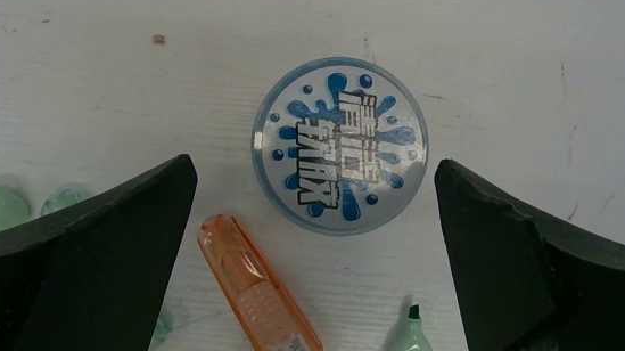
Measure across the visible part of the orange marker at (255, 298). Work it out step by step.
Real size ≈ 2.4 cm
Opposite edges: (234, 311), (281, 284)
Size in pixels = √((281 − 234)² + (311 − 284)²) = 54 px
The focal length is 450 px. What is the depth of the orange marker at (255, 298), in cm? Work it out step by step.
Distance = focal length × real size / size in pixels = 450 × 2.4 / 54 = 20.0 cm
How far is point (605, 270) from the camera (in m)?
0.06
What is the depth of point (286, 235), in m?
0.22
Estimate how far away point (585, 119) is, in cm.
24.4
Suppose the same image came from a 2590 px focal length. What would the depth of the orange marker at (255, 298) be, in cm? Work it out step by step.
Distance = focal length × real size / size in pixels = 2590 × 2.4 / 54 = 115.1 cm
